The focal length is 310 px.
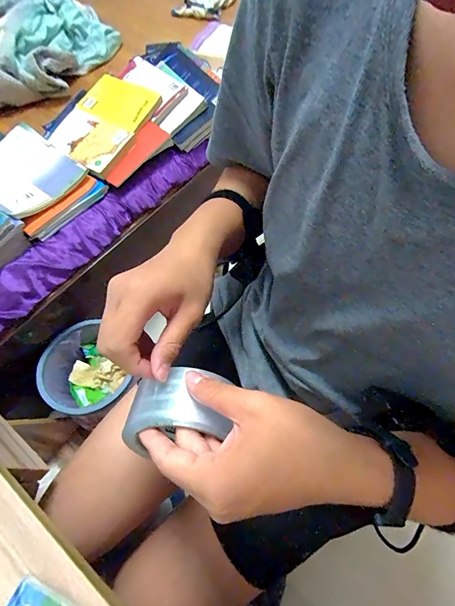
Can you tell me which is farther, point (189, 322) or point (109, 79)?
point (109, 79)

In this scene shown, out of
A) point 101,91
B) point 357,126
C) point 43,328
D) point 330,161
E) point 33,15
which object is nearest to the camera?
point 357,126

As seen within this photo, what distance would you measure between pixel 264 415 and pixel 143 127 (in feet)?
2.95

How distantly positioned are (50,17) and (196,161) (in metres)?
0.77

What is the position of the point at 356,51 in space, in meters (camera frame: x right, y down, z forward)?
(0.081, -0.158, 0.196)

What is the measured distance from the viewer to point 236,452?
7.54 inches

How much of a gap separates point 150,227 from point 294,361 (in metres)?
0.70

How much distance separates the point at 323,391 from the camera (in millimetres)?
351

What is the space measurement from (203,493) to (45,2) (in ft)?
5.33

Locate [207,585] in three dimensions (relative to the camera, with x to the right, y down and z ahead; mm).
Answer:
(-25, 358, 394)

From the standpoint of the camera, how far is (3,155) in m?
0.82

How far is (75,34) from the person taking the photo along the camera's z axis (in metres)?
1.11

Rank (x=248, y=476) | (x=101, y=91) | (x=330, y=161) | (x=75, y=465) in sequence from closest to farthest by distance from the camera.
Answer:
(x=248, y=476) → (x=330, y=161) → (x=75, y=465) → (x=101, y=91)

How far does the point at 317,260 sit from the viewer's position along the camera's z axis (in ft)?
0.93

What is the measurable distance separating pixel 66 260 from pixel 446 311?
77.8 cm

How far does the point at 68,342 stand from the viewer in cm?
84.6

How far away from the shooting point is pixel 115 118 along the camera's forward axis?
0.87 meters

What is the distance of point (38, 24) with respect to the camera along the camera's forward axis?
105.0 cm

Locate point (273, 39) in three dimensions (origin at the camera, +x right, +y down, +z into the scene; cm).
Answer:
(3.5, -19.8, 23.5)

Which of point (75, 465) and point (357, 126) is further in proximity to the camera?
point (75, 465)

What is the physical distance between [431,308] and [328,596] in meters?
1.01

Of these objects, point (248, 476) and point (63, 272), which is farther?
point (63, 272)

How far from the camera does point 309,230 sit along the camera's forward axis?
273 millimetres
